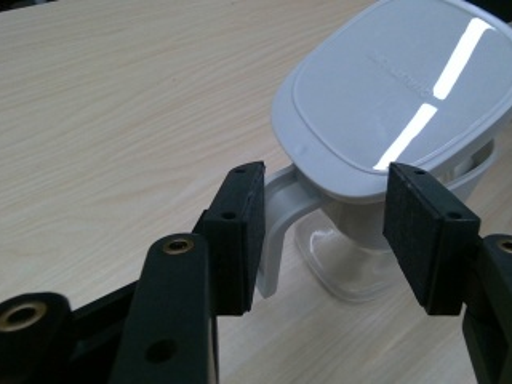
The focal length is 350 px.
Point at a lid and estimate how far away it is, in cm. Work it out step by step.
Pixel: (404, 92)
Endpoints: (303, 171), (498, 19)
Span in the image = sqrt((498 - 303)^2 + (171 - 19)^2) = 247 px
True span ≈ 9.6 cm
Depth = focal length * true span / span in the image = 350 * 9.6 / 247 = 13.6 cm
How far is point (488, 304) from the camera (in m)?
0.071
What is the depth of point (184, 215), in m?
0.240
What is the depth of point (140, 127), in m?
0.292
